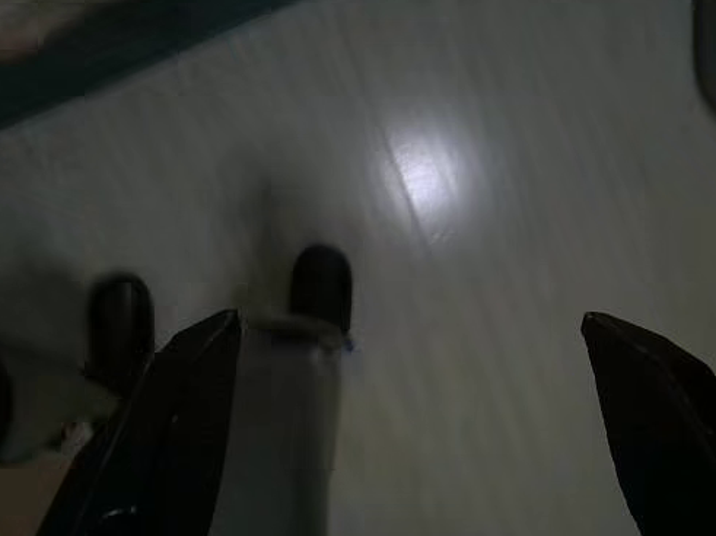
camera to the spot at pixel (420, 373) distance pls
[cm] Answer in JSON. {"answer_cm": 63.3}
Estimate depth: the spot at pixel (392, 316). [cm] Answer in JSON. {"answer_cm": 62.8}
How far away from the viewer does the spot at pixel (64, 414) sit, in cm? Answer in JSON. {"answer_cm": 42.0}
How far away does the spot at pixel (323, 184) sit from the point where this was shot, in cm? Answer in JSON. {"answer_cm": 61.4}
